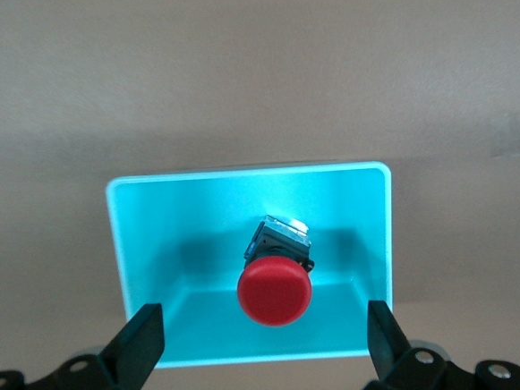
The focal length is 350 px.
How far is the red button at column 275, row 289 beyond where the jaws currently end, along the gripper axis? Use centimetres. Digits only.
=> 0.8
